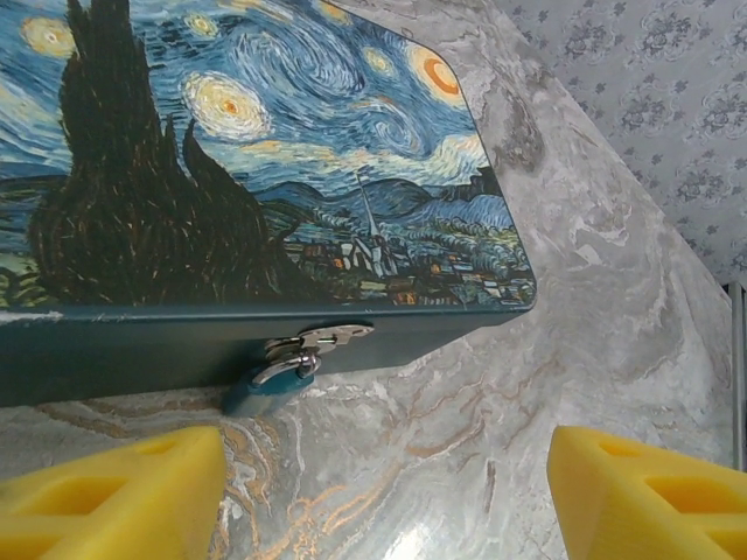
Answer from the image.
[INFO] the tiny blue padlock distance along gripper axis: 0.05 m
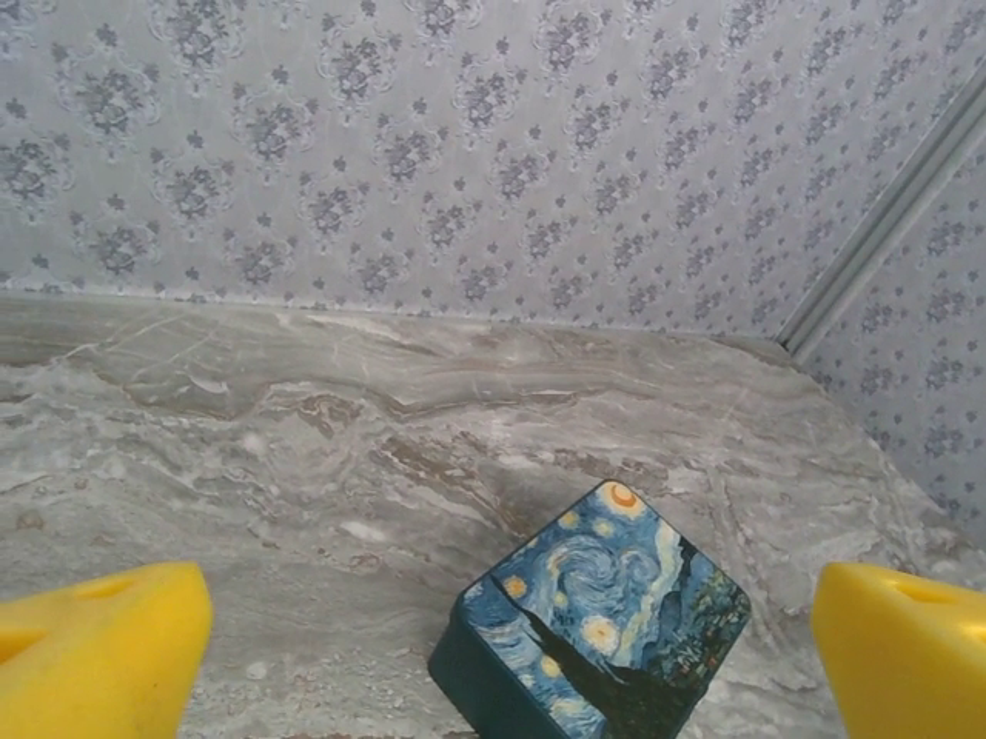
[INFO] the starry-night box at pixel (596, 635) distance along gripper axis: 0.17 m
